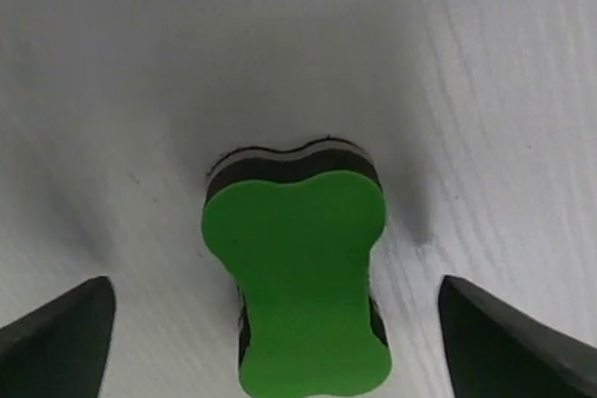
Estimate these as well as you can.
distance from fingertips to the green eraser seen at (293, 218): 2.5 cm.
